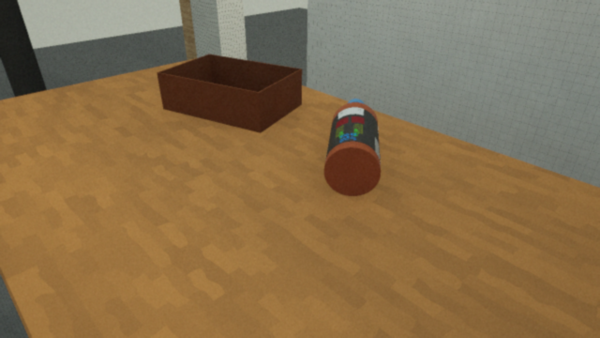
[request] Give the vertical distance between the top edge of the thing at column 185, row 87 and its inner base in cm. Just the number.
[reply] 6.2
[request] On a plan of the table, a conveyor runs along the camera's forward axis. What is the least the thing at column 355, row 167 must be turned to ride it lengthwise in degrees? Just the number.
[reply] 8
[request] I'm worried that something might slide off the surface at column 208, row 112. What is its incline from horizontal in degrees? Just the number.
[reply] 90
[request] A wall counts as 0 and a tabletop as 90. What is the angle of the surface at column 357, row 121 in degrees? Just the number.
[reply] 85
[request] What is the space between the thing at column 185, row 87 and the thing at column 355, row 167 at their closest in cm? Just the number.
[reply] 10.3
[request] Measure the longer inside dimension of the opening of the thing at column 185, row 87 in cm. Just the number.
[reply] 19.6
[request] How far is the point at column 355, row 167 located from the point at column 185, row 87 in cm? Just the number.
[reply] 34.3
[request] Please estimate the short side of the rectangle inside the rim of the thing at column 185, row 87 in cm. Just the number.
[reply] 13.0
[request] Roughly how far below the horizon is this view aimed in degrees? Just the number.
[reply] 30
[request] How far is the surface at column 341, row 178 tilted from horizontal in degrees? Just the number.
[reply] 90
